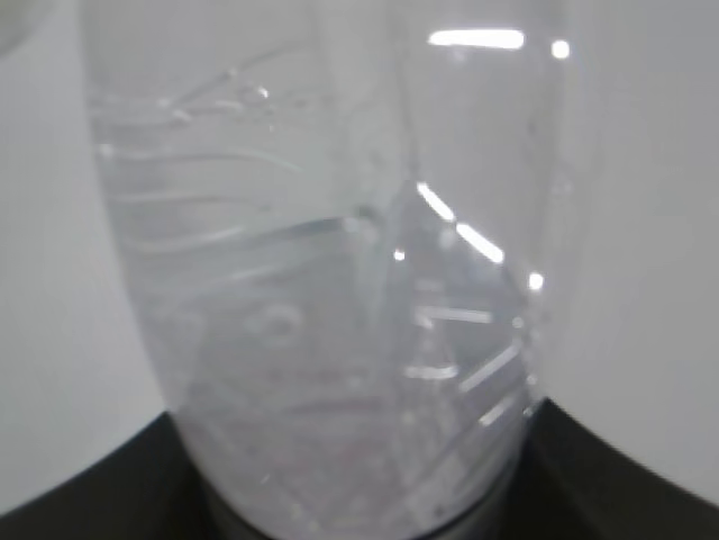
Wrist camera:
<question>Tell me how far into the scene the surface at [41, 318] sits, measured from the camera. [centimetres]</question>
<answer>Estimated at 25.9 centimetres.</answer>
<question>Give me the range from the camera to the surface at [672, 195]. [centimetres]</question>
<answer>It's roughly 30.6 centimetres from the lens.</answer>
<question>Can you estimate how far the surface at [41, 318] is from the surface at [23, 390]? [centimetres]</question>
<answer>About 3.3 centimetres apart.</answer>
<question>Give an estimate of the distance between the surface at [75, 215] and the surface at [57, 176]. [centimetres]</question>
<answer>Close to 2.2 centimetres.</answer>
